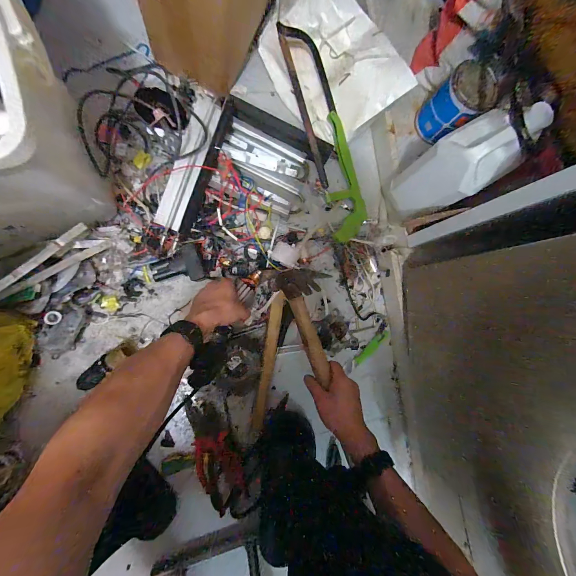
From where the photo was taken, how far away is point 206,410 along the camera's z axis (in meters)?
0.608

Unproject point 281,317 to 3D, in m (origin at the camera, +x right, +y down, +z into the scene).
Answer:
(-0.014, 0.065, 0.624)

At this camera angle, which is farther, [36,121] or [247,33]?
[247,33]

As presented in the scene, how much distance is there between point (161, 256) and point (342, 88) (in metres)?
0.543

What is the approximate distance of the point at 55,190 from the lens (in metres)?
0.505

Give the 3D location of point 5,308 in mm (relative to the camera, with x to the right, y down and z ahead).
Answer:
(-488, 36, 488)

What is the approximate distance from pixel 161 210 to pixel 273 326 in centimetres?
33.8

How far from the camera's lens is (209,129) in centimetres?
56.6

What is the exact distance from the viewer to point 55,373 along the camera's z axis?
0.572 m

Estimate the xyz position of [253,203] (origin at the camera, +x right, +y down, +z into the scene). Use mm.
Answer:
(-76, -186, 625)

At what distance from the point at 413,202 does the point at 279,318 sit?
364mm

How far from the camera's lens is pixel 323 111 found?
68.7 centimetres

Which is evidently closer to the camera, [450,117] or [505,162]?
[505,162]

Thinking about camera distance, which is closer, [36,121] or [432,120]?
[36,121]

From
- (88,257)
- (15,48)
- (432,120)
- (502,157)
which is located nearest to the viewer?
(15,48)

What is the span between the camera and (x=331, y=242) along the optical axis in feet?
2.168

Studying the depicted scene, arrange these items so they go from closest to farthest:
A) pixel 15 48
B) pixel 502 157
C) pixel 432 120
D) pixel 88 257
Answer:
pixel 15 48
pixel 502 157
pixel 88 257
pixel 432 120

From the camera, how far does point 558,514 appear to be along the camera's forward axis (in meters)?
0.297

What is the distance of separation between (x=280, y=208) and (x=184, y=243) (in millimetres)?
224

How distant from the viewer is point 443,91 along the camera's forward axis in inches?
22.45

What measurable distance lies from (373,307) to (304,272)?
18.9 cm

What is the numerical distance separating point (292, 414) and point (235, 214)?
466 millimetres

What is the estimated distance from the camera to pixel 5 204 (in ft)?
1.487
